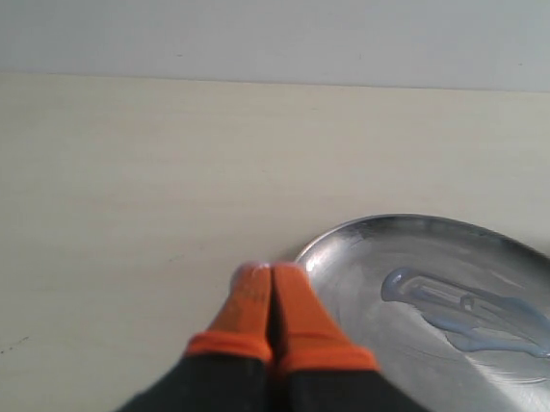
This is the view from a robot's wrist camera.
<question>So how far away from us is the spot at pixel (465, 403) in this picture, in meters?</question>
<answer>0.305 m</answer>
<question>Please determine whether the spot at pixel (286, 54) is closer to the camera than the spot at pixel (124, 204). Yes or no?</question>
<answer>no</answer>
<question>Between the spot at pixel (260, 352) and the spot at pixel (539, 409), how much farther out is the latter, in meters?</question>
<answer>0.224 m</answer>
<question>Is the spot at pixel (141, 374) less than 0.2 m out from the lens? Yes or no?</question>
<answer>no</answer>
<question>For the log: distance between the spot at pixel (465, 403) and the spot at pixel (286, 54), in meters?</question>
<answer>0.486 m</answer>
